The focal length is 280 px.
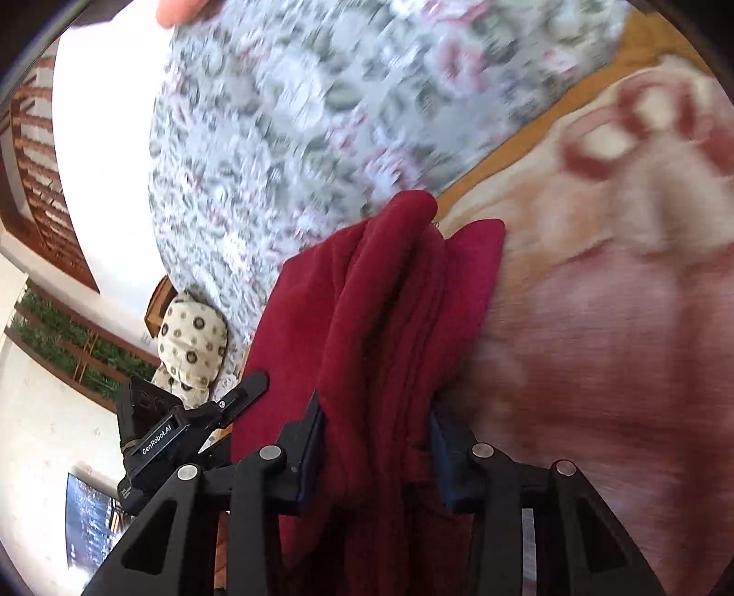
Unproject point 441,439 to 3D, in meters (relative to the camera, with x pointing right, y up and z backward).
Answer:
(0.024, -0.045, -0.081)

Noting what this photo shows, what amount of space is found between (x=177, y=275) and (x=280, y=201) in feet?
1.934

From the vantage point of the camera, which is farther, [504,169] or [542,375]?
[504,169]

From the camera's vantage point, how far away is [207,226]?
559 millimetres

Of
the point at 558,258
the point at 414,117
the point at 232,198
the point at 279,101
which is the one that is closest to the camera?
the point at 558,258

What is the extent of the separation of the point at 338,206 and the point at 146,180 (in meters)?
0.563

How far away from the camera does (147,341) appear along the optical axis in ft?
5.896

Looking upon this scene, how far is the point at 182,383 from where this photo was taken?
615 millimetres

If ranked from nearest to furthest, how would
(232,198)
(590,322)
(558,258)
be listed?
(590,322) < (558,258) < (232,198)

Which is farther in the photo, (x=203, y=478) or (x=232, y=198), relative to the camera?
(x=232, y=198)

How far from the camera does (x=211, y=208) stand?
0.514 metres

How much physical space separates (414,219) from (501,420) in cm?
9.2

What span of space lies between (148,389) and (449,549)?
0.284 metres

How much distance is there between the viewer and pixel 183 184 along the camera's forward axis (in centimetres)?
48.8

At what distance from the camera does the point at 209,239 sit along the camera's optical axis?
58.8 cm

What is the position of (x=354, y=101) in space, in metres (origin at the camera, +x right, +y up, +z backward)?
(-0.015, 0.226, -0.268)

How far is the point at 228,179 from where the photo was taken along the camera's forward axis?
1.465ft

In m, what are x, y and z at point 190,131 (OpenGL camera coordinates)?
(-0.324, 0.319, -0.384)

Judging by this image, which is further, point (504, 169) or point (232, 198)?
point (232, 198)

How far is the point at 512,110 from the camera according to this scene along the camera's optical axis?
202 millimetres

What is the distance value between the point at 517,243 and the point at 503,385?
8.1 centimetres

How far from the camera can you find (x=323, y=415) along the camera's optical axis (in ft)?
0.317

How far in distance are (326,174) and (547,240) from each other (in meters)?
0.293
